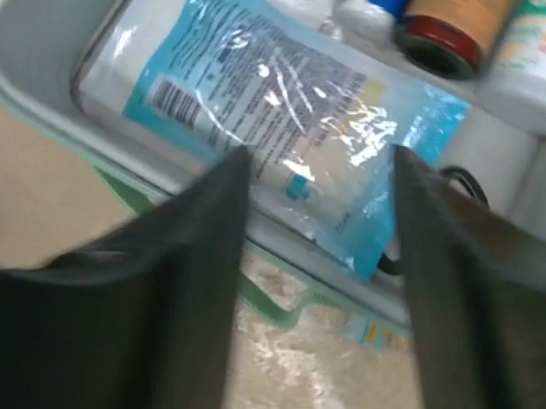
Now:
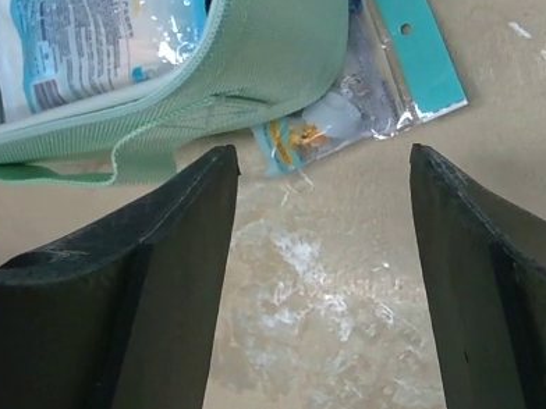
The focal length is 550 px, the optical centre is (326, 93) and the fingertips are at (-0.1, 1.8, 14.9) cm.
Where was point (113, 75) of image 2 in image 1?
[272, 161]
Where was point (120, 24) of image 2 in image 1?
[314, 125]
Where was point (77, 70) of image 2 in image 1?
[235, 119]
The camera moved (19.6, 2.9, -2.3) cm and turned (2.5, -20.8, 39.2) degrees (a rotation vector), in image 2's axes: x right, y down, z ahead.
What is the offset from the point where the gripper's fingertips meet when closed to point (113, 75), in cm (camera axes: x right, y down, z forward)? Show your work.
Match in image 1: (272, 161)
Lens distortion: small
Without the rotation = (272, 161) rotated by (-2.5, 20.8, -39.2) degrees = (527, 139)
Disparity in x = 527 - 113 = 414 px
Pixels from centre = 527 - 326 = 201 px
Depth = (focal length * move right - pixels from centre * move ahead) / disparity = (550 * 19.6 - 201 * (-2.3)) / 414 = (10780 - (-462.3)) / 414 = 11242.3 / 414 = 27.2 cm
Right of the camera = (x - centre x) * depth / focal length = (113 - 326) * 27.2 / 550 = -10.5 cm
Down from the camera = (y - centre y) * depth / focal length = (75 - 93) * 27.2 / 550 = -0.9 cm
Offset = (right, down, depth) - fingertips = (-10.5, -0.9, 27.2) - (-0.1, 1.8, 14.9) = (-10.4, -2.7, 12.3) cm
If I closed now, would that point be between the fingertips? no
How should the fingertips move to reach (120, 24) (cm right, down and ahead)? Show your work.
Match in image 1: (314, 125)
Lens distortion: small
Without the rotation = (314, 125) rotated by (-2.5, 20.8, -39.2) degrees = (539, 81)
Disparity in x = 539 - 120 = 419 px
Pixels from centre = 539 - 326 = 213 px
Depth = (focal length * move right - pixels from centre * move ahead) / disparity = (550 * 19.6 - 213 * (-2.3)) / 419 = (10780 - (-489.9)) / 419 = 11269.9 / 419 = 26.9 cm
Right of the camera = (x - centre x) * depth / focal length = (120 - 326) * 26.9 / 550 = -10.1 cm
Down from the camera = (y - centre y) * depth / focal length = (24 - 93) * 26.9 / 550 = -3.4 cm
Offset = (right, down, depth) - fingertips = (-10.1, -3.4, 26.9) - (-0.1, 1.8, 14.9) = (-10.0, -5.2, 12.0) cm
If I closed now, would that point be between the fingertips? no
